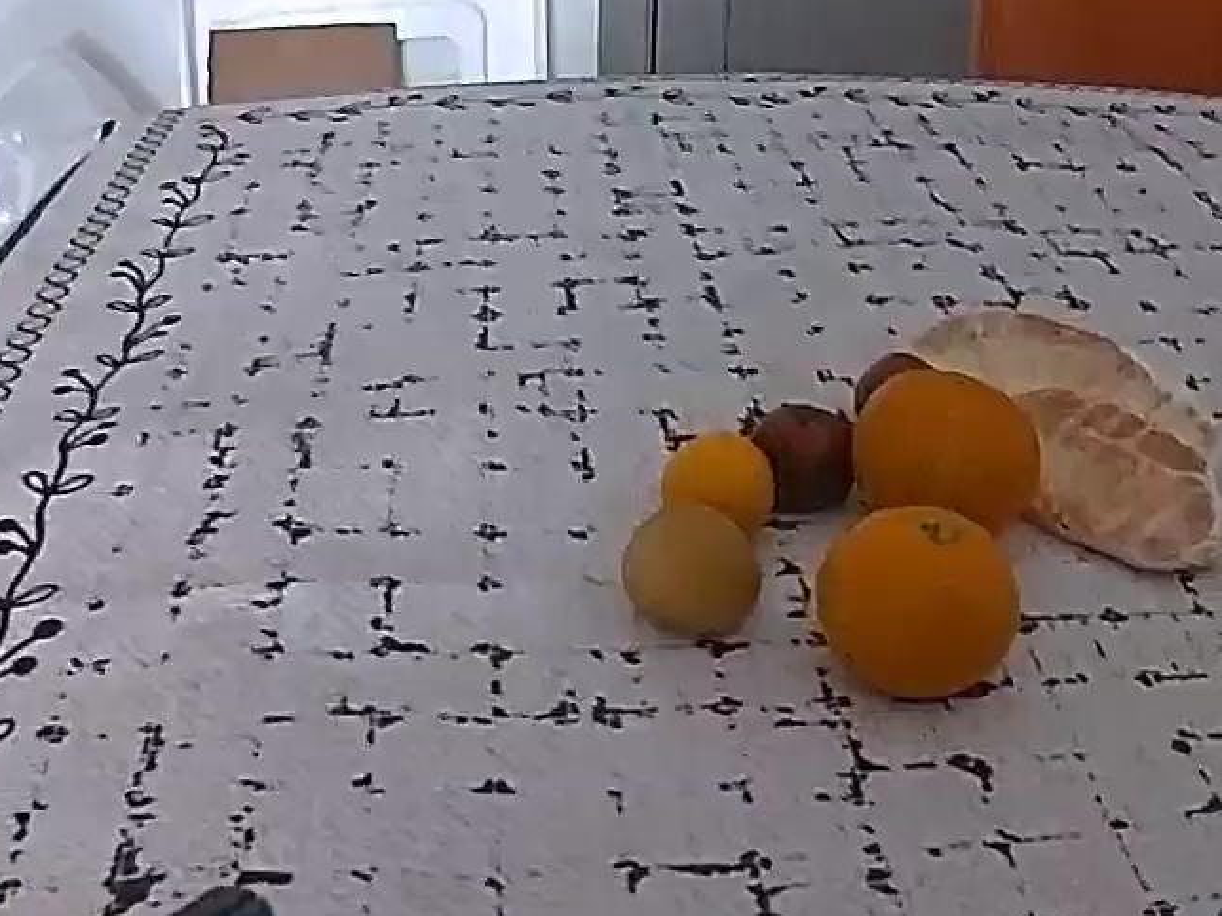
1. How wide should I open the fingers to get around the brownish-yellow round fruit at <687, 571> (inches)?
1.1
2. Report the point-to-point distance between the brownish-yellow round fruit at <687, 571> and the brownish round fruit at <802, 441>. (Unit: inches)
2.2
